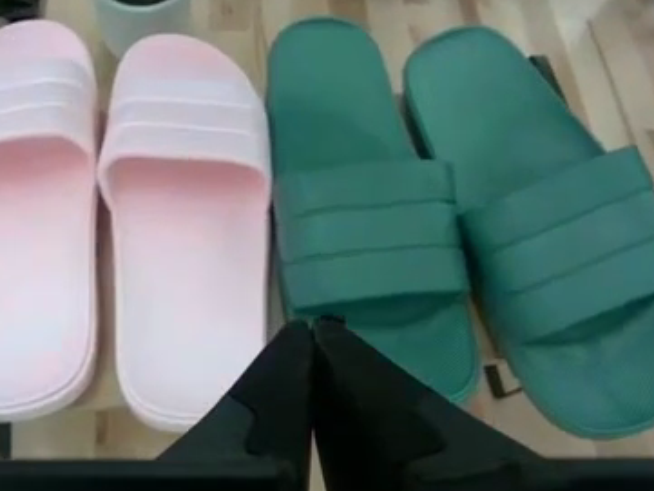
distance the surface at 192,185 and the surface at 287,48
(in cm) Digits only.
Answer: 12.7
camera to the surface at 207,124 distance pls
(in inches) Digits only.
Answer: 12.6
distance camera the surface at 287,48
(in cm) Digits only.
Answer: 38.9
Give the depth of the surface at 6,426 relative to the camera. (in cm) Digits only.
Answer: 41.7
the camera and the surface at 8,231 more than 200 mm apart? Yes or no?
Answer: Yes.
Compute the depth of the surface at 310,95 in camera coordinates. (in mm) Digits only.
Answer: 381
